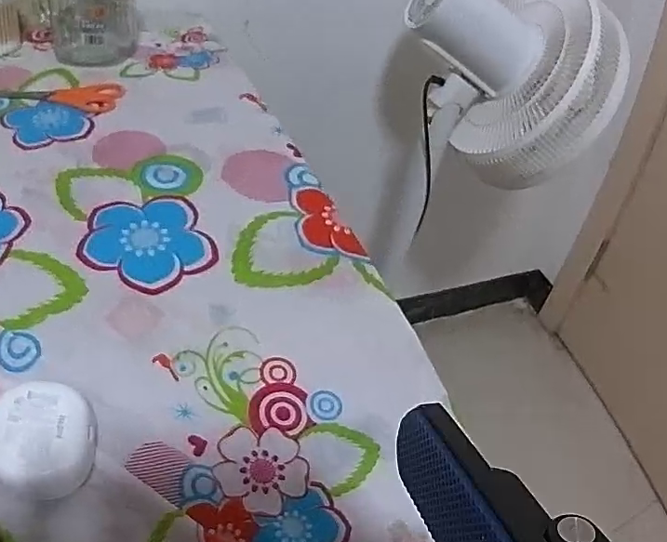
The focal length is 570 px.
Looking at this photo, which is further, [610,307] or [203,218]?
[610,307]

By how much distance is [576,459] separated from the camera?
3.697ft

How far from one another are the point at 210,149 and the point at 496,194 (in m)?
0.823

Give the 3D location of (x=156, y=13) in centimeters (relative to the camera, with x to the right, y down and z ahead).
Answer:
(-19.5, -30.6, 60.4)

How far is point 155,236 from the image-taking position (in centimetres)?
32.3

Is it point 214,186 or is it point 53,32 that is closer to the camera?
point 214,186

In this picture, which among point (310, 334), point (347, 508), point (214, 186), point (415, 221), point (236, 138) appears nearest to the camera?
point (347, 508)

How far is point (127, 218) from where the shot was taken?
1.087 feet

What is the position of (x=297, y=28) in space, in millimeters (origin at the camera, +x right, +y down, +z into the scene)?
(-35, -313, 699)

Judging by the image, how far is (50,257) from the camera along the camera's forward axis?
0.969 feet

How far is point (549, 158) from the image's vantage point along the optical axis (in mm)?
612

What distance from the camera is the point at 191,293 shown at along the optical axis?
11.68 inches

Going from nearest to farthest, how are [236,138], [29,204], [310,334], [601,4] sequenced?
[310,334], [29,204], [236,138], [601,4]

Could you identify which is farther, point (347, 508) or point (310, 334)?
point (310, 334)

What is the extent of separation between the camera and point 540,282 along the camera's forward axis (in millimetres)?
1394

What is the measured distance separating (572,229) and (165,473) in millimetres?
1262

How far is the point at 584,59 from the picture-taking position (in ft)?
1.832

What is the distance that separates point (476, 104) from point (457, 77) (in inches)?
1.86

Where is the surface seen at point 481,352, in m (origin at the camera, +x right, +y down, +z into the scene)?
(0.349, 0.186, 1.293)

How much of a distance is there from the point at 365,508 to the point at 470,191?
913 millimetres

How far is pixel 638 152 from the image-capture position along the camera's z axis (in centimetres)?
104.5

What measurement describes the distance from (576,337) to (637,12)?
2.421ft

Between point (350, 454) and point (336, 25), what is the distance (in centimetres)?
62.2
